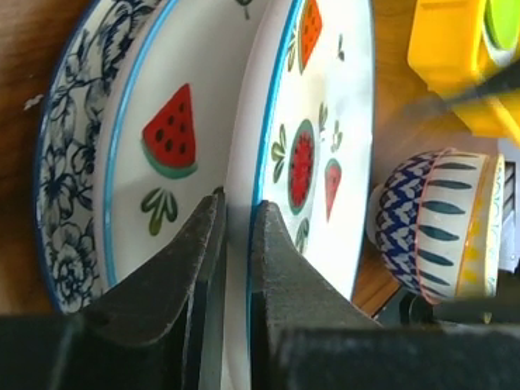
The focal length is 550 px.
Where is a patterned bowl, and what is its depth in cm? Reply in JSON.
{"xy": [436, 213], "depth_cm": 36.4}
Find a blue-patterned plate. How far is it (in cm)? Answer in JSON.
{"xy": [96, 51], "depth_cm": 18.8}
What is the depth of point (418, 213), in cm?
37.1
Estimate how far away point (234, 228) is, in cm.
14.5
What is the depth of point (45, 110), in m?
0.180
